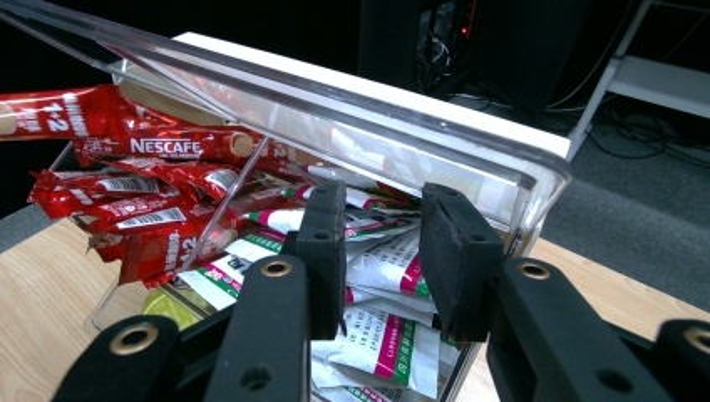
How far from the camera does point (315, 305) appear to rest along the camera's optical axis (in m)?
0.079

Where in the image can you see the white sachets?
(380,290)

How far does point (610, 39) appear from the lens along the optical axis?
150.7 cm

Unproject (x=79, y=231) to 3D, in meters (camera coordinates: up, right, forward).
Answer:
(-0.038, -0.353, 0.464)

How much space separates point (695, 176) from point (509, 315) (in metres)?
1.899

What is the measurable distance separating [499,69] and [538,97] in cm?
31.1

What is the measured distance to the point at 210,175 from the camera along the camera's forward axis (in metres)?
0.179

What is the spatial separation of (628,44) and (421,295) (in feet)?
5.266

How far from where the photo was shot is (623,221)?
126.3 cm

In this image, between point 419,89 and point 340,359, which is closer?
point 340,359

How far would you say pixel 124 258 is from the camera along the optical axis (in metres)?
0.164

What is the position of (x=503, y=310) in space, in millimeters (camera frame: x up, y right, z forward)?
(-22, 30, 74)

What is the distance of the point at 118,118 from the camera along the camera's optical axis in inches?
8.66

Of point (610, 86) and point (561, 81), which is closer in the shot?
point (610, 86)

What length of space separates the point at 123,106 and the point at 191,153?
64mm

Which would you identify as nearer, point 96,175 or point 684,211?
point 96,175

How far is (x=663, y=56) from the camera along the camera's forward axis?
1.415m

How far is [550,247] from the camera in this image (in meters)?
0.430
